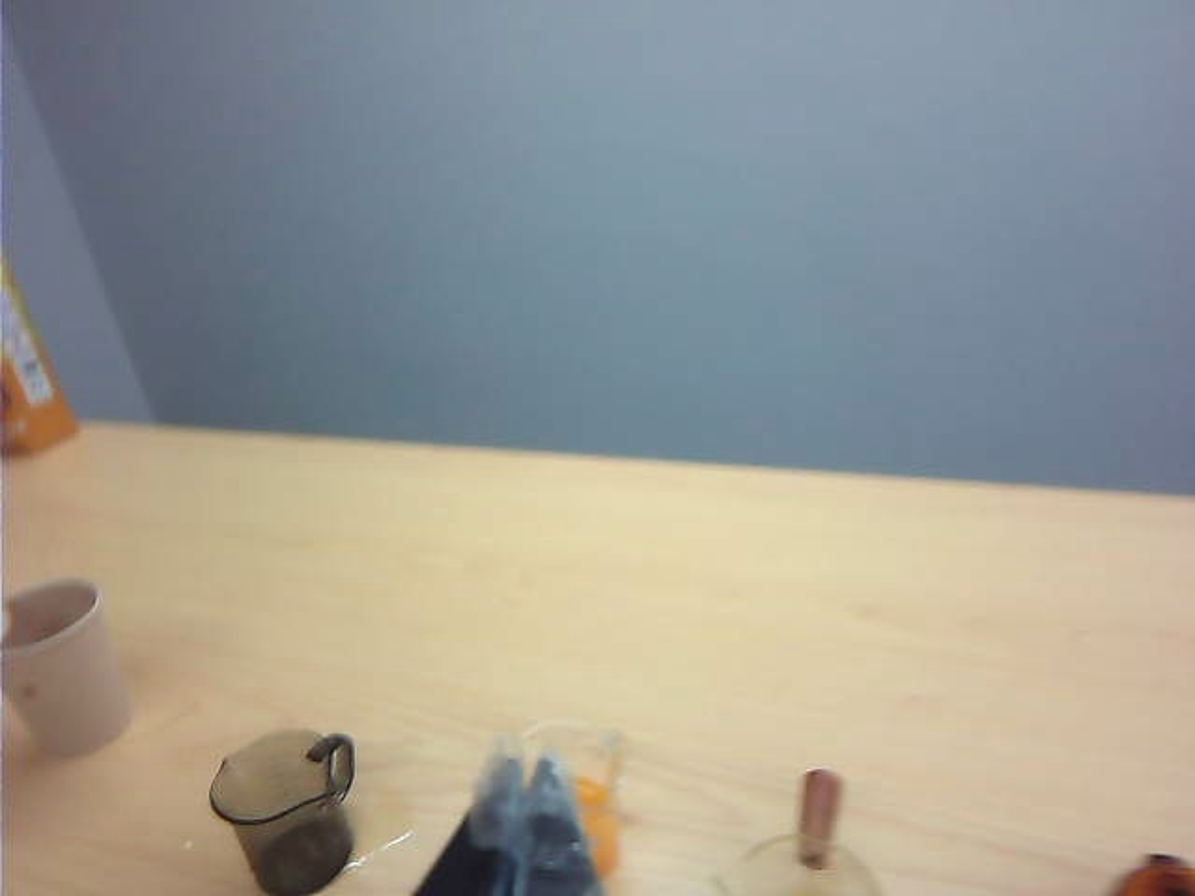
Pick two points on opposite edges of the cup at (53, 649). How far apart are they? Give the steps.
Actual span ≈ 10.9 cm
Opposite edges: (37, 586), (81, 752)
Apparent span = √((81 − 37)² + (752 − 586)²) = 172 px
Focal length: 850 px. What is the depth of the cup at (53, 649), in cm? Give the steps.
Distance from the camera = focal length × actual span ÷ apparent span = 850 × 10.9 ÷ 172 = 53.9 cm
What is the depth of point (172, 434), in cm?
100.5
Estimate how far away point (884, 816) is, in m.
0.449
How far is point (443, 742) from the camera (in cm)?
52.5
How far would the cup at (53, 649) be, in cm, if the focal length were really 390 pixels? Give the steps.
Distance from the camera = focal length × actual span ÷ apparent span = 390 × 10.9 ÷ 172 = 24.7 cm
